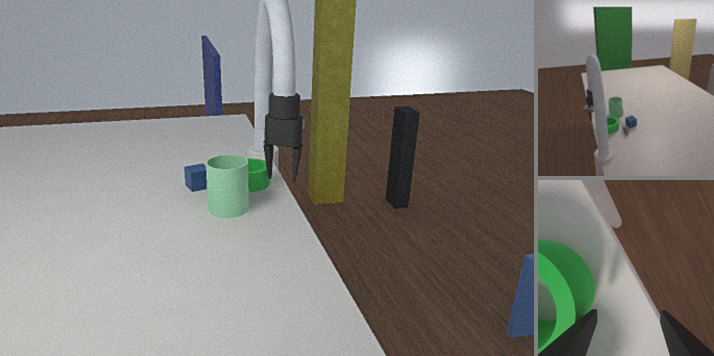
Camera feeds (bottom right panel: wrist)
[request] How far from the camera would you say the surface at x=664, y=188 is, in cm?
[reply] About 94.5 cm
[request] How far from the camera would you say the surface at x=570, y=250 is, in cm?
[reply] About 13.2 cm
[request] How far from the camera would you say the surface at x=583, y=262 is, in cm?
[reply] About 13.5 cm
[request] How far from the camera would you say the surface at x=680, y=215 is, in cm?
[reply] About 97.1 cm
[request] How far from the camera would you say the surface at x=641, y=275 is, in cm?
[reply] About 106.5 cm
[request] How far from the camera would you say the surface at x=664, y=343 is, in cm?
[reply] About 15.0 cm
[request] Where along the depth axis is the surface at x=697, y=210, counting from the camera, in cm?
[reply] About 95.9 cm
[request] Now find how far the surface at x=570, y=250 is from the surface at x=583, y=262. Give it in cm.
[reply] About 1.7 cm
